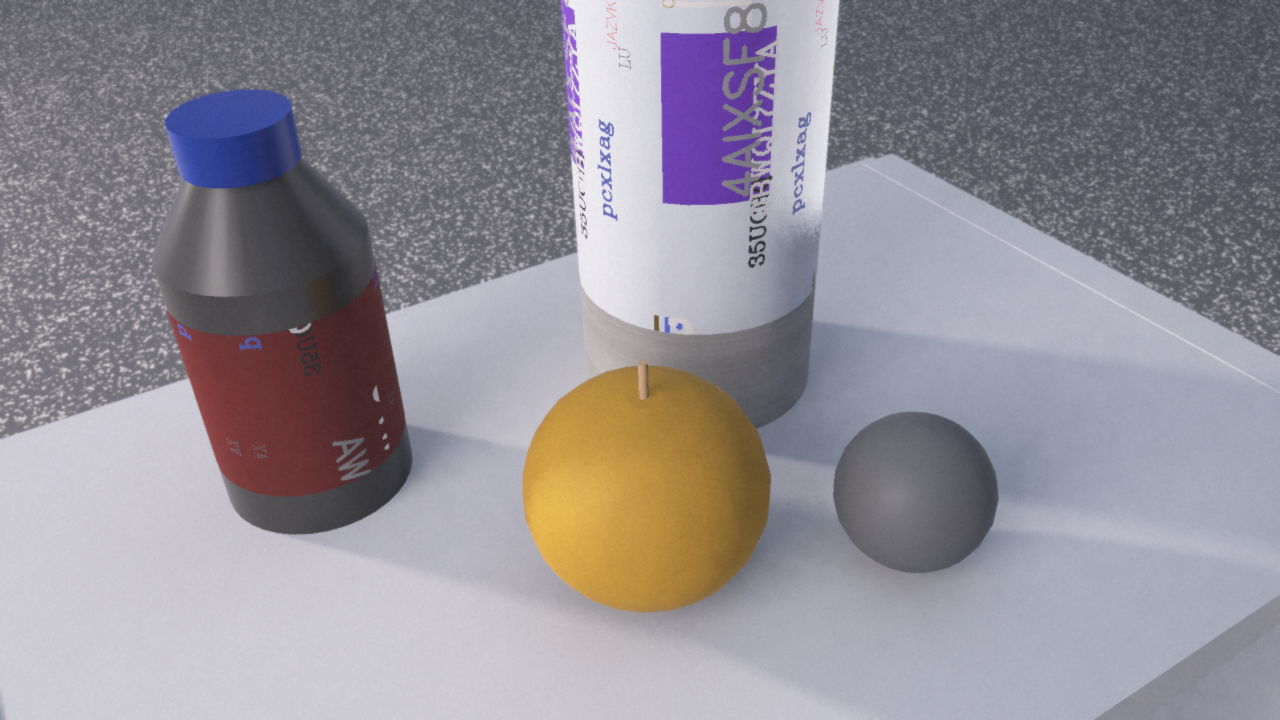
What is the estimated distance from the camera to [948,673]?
272 millimetres

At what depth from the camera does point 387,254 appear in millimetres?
1675

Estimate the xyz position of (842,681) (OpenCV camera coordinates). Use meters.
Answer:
(0.050, 0.079, 0.270)

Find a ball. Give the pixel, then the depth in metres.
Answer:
(915,492), 0.273 metres

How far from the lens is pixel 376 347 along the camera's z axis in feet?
0.99

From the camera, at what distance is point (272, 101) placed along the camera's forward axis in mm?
275

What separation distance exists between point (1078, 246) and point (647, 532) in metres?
1.55

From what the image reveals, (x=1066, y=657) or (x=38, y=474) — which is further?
(x=38, y=474)

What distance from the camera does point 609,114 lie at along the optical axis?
0.29m

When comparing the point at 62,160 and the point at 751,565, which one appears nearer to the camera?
the point at 751,565

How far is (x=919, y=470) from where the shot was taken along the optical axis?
0.899ft

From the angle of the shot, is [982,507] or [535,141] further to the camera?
[535,141]

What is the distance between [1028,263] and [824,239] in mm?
79

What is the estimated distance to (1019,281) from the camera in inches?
16.42

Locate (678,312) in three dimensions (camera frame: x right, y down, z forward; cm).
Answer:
(1.1, -1.4, 31.9)

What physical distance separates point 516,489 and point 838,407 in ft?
0.35

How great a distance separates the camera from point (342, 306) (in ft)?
0.94

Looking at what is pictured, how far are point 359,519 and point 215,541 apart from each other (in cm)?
4.1
